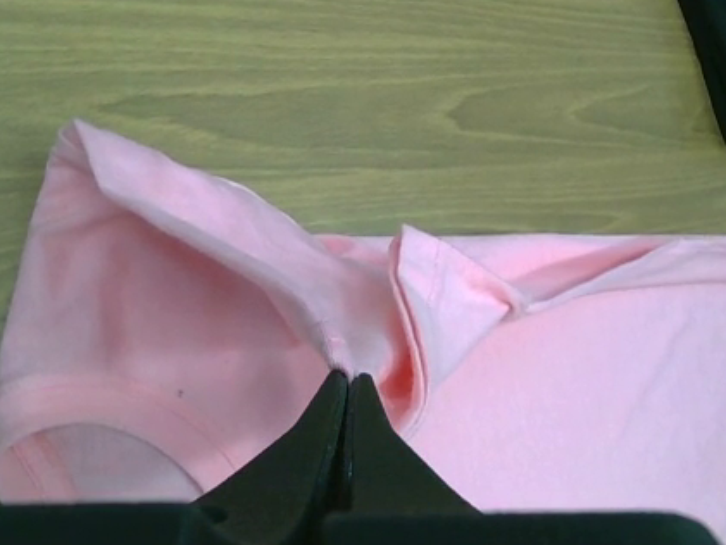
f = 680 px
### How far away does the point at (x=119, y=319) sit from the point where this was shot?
In camera coordinates, the point at (x=119, y=319) has a depth of 27.1cm.

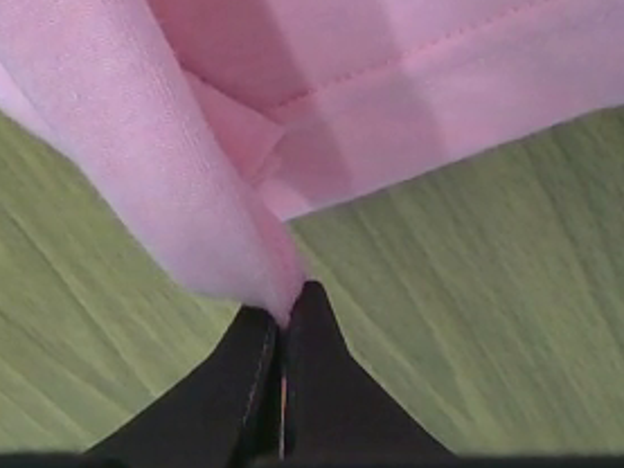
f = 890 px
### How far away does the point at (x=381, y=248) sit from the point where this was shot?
In camera coordinates, the point at (x=381, y=248) has a depth of 18.1cm.

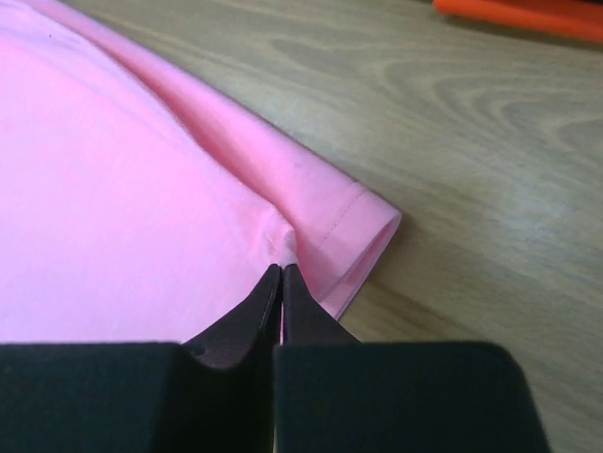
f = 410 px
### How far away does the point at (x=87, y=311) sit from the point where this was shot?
In camera coordinates, the point at (x=87, y=311) has a depth of 23.6cm.

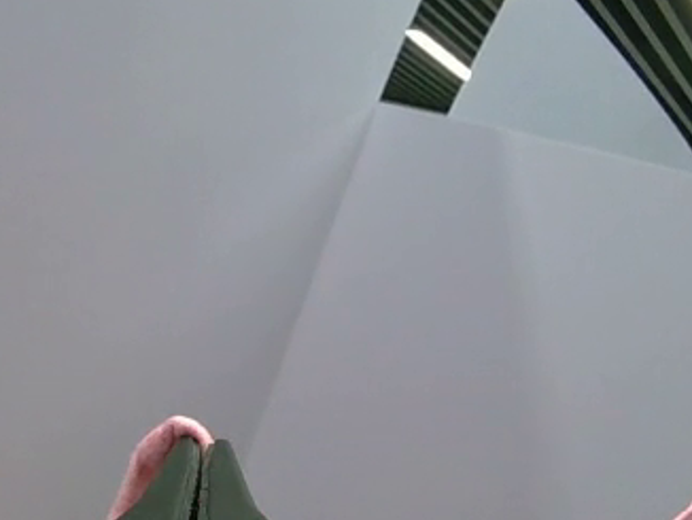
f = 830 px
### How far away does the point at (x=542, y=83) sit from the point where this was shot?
In camera coordinates, the point at (x=542, y=83) has a depth of 131.6cm.

